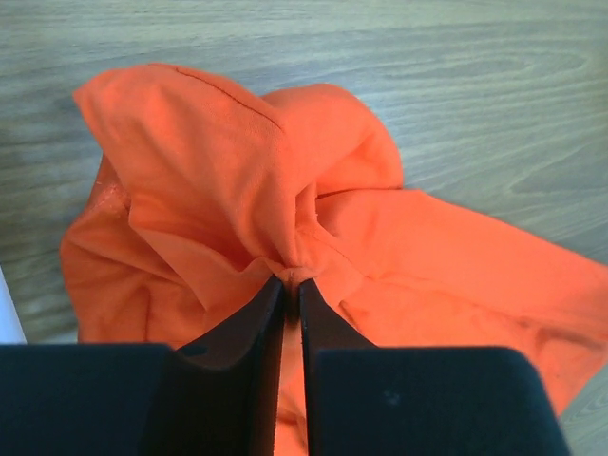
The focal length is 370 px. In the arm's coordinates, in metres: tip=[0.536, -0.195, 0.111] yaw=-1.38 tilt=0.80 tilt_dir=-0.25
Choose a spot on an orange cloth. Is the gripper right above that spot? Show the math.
Orange cloth: at (226, 187)
Going straight down, the gripper lands at: (240, 242)
Offset right in the image ~ -0.021 m
Offset up in the image ~ 0.036 m
Image right, in the arm's axes = (cos(yaw), sin(yaw)) = (cos(-1.38), sin(-1.38)) = (0.190, -0.982)
Image up, in the arm's axes = (-sin(yaw), cos(yaw)) = (0.982, 0.190)
Move = offset right * image right + offset up * image up = -0.021 * (0.190, -0.982) + 0.036 * (0.982, 0.190) = (0.031, 0.027) m
Target = tip + move = (0.536, -0.195) + (0.031, 0.027) = (0.567, -0.168) m
Length of the move = sqrt(0.031**2 + 0.027**2) = 0.041 m
Lined up (within 0.02 m)? 0.041 >= 0.02, so no
